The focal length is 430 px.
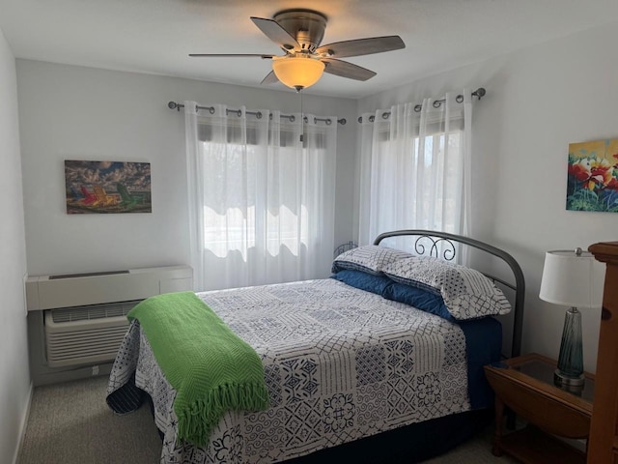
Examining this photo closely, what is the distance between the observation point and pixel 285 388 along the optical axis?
2.04 meters

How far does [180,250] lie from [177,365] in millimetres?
2026

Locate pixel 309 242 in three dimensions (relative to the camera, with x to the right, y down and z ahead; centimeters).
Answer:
(0, 10, 443)

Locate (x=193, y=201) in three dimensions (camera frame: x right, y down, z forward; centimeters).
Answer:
(-102, -27, 381)

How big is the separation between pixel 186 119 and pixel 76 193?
1081 millimetres

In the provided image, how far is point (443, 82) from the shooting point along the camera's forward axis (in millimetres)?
3537

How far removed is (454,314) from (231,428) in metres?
1.43

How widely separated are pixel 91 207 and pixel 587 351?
3.69 m

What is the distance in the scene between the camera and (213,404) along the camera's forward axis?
1.81 meters

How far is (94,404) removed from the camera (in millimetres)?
3109

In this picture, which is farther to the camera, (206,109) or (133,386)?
(206,109)

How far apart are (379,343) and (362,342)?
10 centimetres

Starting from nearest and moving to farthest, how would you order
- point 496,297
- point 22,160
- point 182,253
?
1. point 496,297
2. point 22,160
3. point 182,253

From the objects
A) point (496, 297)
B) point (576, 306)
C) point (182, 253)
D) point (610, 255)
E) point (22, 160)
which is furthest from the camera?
point (182, 253)

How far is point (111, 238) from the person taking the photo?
143 inches

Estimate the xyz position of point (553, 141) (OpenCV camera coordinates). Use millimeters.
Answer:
(1554, -573, 2742)

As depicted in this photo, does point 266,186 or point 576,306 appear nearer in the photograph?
point 576,306

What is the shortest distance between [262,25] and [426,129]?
202 cm

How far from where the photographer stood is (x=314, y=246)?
4.46 metres

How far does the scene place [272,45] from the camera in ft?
9.56

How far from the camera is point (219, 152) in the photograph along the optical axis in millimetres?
3891

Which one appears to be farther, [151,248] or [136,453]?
[151,248]

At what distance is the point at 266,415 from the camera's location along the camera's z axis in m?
1.98
